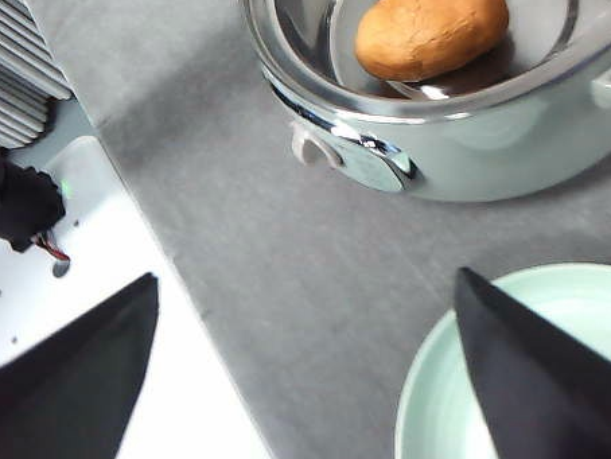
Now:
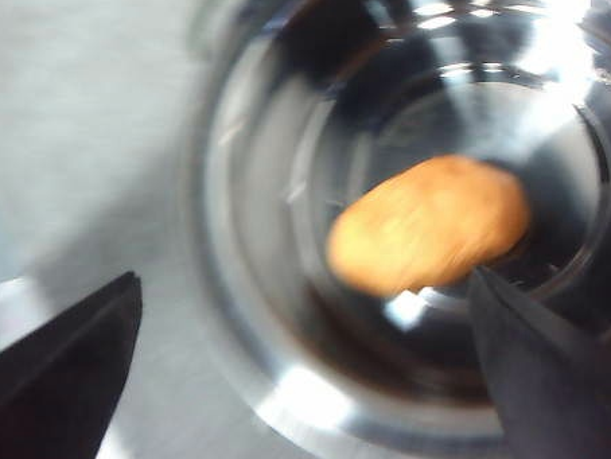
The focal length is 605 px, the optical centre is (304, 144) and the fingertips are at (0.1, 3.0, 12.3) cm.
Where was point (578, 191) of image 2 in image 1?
[550, 20]
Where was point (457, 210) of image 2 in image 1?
out of view
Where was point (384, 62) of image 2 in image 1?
out of view
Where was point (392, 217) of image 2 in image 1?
[404, 3]
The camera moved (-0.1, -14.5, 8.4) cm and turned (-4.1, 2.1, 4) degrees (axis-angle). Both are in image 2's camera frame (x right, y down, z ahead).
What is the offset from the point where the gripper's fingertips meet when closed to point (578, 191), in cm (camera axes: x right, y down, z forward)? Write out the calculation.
In image 1: (550, 20)
Lens distortion: small
Corrected for the turn = (550, 20) rotated by (4.1, -2.1, -4) degrees = (518, -40)
Parallax in y = -40 - 191 = -231 px
Pixels from centre = -40 - 144 = -184 px
Depth = (focal length × move down - pixels from centre × move ahead) / parallax = (605 × (-14.5) - (-184) × 8.4) / (-231) = (-8772.5 - (-1545.6)) / (-231) = -7226.9 / (-231) = 31.3 cm
Right of the camera = (x - centre x) × depth / focal length = (578 - 304) × 31.3 / 605 = 14.2 cm
Down from the camera = (y - centre y) × depth / focal length = (191 - 144) × 31.3 / 605 = 2.4 cm
From the fingertips = (right, down, depth) - fingertips = (14.2, 2.4, 31.3) - (0.1, 3.0, 12.3) = (14.1, -0.6, 19.0) cm
Would the fingertips close on that exact spot? no
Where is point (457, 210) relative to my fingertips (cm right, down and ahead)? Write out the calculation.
In image 1: out of view, so can't triangulate
Estimated depth ≈ 26.1 cm
Right of the camera = (x - centre x) × depth / focal length = (457 - 304) × 26.1 / 605 = 6.6 cm
Down from the camera = (y - centre y) × depth / focal length = (210 - 144) × 26.1 / 605 = 2.8 cm
From the fingertips = (right, down, depth) - fingertips = (6.6, 2.8, 26.1) - (0.1, 3.0, 12.3) = (6.5, -0.2, 13.8) cm
Would the fingertips close on that exact spot? no
